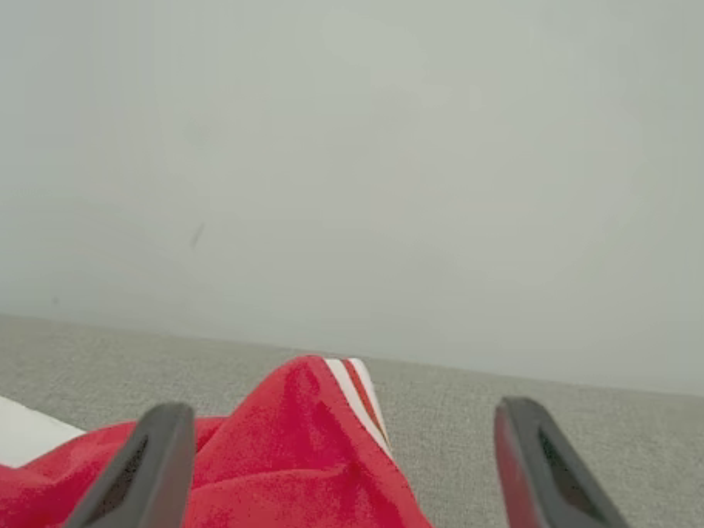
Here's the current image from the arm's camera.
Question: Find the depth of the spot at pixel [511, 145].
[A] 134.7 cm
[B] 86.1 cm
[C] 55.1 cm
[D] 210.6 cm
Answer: C

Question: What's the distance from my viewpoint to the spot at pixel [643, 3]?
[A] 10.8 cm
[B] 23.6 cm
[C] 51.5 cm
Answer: C

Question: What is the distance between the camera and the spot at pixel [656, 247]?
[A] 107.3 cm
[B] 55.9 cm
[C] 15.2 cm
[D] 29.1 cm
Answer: B

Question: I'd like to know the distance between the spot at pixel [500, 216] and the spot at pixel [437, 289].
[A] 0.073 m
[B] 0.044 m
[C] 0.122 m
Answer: A

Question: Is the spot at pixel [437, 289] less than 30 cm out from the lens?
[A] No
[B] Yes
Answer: A

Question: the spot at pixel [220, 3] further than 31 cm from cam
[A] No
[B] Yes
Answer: B

